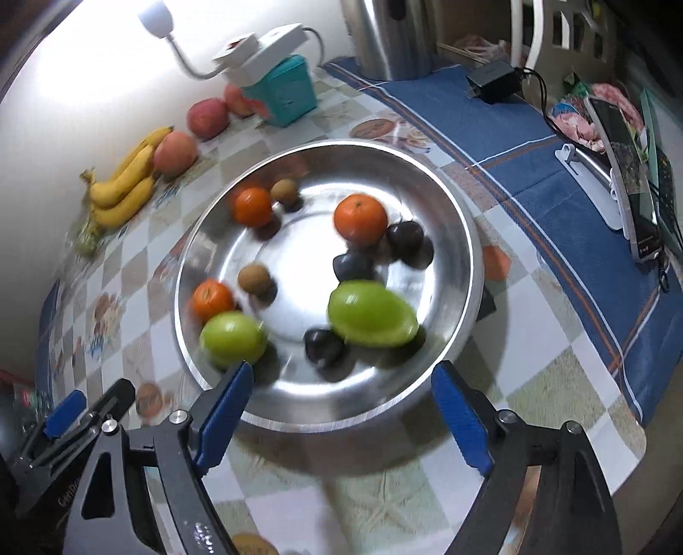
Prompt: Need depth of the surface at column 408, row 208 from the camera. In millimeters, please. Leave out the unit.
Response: 190

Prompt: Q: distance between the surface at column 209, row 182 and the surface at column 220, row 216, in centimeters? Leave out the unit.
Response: 10.7

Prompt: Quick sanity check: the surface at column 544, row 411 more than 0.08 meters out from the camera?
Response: yes

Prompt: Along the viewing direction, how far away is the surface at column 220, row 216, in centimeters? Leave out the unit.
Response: 21.5

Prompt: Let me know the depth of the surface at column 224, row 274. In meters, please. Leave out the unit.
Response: 0.215

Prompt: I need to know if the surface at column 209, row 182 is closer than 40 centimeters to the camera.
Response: yes

